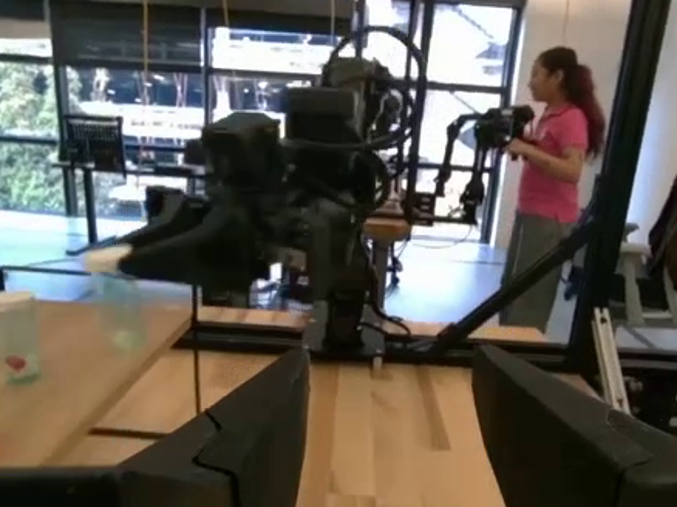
Input: Is the pixel column number of the bottle at (14, 303) higher than that of the image's centre column?
(A) yes
(B) no
Output: (B) no
Input: Relative to the bottle at (14, 303), does the gripper go toward or away from it when sliding slightly left in the camera's view?
(A) away from
(B) toward
Output: (B) toward
